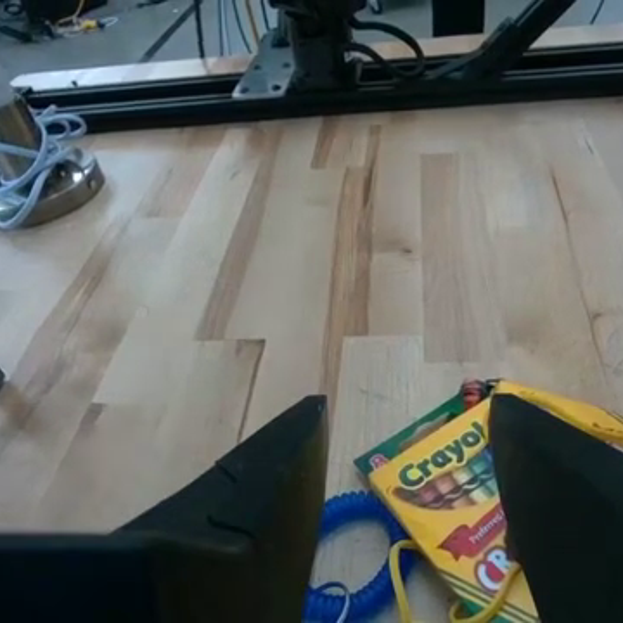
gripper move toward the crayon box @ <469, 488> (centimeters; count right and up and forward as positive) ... [3.1, -7.9, 8.3]
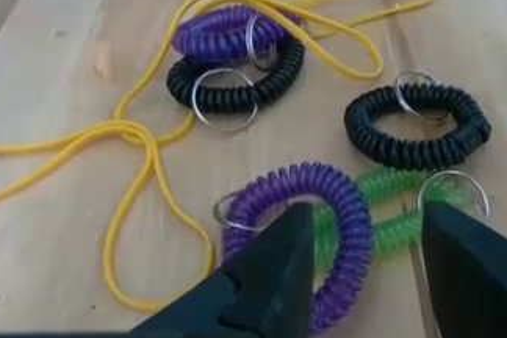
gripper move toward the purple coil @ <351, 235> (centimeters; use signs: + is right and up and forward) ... [-0.5, -1.9, 3.1]
